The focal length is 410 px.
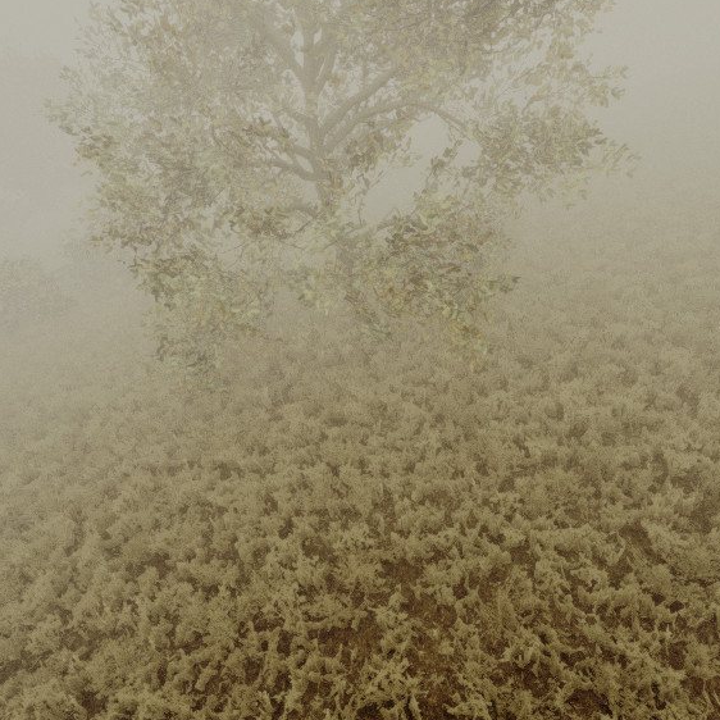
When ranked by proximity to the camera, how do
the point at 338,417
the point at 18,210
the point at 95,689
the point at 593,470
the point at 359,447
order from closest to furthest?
1. the point at 95,689
2. the point at 593,470
3. the point at 359,447
4. the point at 338,417
5. the point at 18,210

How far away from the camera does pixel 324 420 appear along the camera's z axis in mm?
9732

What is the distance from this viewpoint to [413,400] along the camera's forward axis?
9.30 metres

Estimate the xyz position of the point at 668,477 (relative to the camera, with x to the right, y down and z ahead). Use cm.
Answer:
(481, 183, 661)

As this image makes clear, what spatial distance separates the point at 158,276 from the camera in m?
6.90

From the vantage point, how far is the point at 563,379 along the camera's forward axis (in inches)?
369

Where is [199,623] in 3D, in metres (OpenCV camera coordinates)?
(-2.49, 4.05, 6.31)

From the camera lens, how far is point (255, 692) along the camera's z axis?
216 inches

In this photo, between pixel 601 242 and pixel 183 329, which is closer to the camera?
pixel 183 329

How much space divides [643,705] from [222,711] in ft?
16.7

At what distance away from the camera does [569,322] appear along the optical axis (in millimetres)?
10627

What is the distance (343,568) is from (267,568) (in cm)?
128

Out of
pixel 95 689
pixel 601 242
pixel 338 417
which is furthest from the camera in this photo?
pixel 601 242

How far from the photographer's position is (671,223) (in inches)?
540

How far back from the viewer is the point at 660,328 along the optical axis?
9667 mm

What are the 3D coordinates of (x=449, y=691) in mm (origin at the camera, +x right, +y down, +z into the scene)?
(1109, 4165, 5274)

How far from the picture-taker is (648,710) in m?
4.39

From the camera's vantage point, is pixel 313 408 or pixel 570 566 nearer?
pixel 570 566

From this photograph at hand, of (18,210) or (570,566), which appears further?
(18,210)

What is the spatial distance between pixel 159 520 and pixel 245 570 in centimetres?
231

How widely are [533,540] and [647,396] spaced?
393 centimetres
